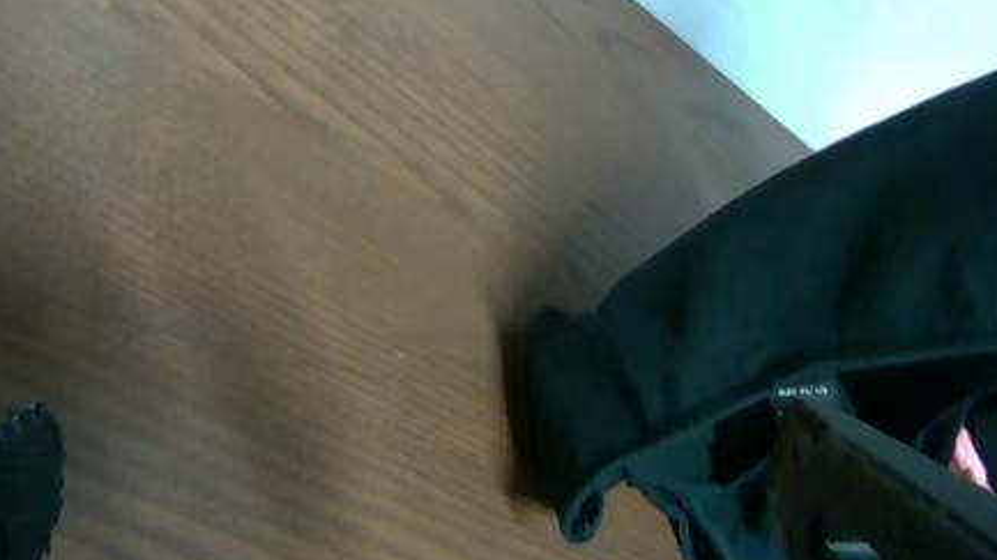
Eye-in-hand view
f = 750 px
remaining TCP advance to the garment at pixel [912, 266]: 10 centimeters
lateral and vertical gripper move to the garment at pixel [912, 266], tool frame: right 14 centimeters / down 4 centimeters
